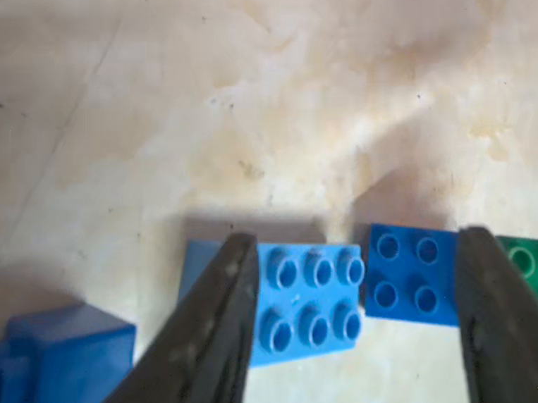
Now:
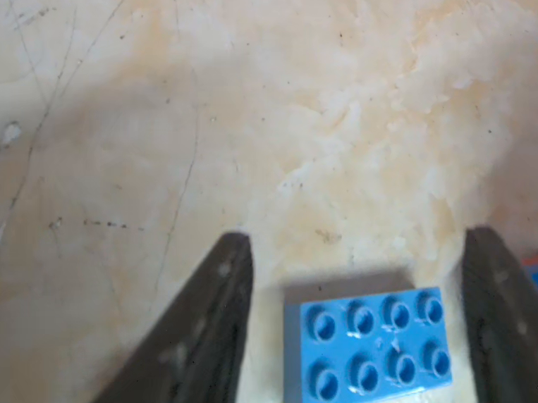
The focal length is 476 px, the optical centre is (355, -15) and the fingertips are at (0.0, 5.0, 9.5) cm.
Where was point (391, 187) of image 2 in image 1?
[322, 130]
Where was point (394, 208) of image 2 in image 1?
[321, 153]
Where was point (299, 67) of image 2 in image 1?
out of view
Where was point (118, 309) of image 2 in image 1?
out of view
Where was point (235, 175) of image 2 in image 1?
[158, 76]
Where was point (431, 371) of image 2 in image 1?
[341, 335]
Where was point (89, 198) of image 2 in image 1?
out of view
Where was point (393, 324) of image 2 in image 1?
[314, 280]
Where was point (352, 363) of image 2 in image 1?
[266, 318]
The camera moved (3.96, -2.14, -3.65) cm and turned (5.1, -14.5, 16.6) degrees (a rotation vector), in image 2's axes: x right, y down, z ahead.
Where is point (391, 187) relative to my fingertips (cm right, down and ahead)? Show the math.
Same point in image 1: (322, 130)
Lens distortion: small
With the camera's turn undone = (322, 130) rotated by (-5.1, 14.5, -16.6) degrees = (495, 168)
Disparity in x = 495 − 391 = 104 px
Pixels from centre = 495 − 355 = 140 px
Depth = (focal length × move right − pixels from centre × move ahead) ÷ disparity = (476 × 3.96 − 140 × (-3.65)) ÷ 104 = (1884.96 − (-511)) ÷ 104 = 2395.96 ÷ 104 = 23.0 cm
Right of the camera ≈ 1.8 cm
Down from the camera ≈ 9.2 cm
Offset = (right, down, depth) − fingertips = (1.8, 9.2, 23.0) − (0.0, 5.0, 9.5) = (1.8, 4.2, 13.5) cm
Between the fingers? no
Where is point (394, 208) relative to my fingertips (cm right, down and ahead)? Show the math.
Same point in image 1: (321, 153)
Lens distortion: small
With the camera's turn undone = (321, 153) rotated by (-5.1, 14.5, -16.6) degrees = (502, 192)
Disparity in x = 502 − 394 = 108 px
Pixels from centre = 502 − 355 = 147 px
Depth = (focal length × move right − pixels from centre × move ahead) ÷ disparity = (476 × 3.96 − 147 × (-3.65)) ÷ 108 = (1884.96 − (-536.55)) ÷ 108 = 2421.51 ÷ 108 = 22.4 cm
Right of the camera ≈ 1.8 cm
Down from the camera ≈ 9.9 cm
Offset = (right, down, depth) − fingertips = (1.8, 9.9, 22.4) − (0.0, 5.0, 9.5) = (1.8, 4.9, 12.9) cm
Between the fingers? no
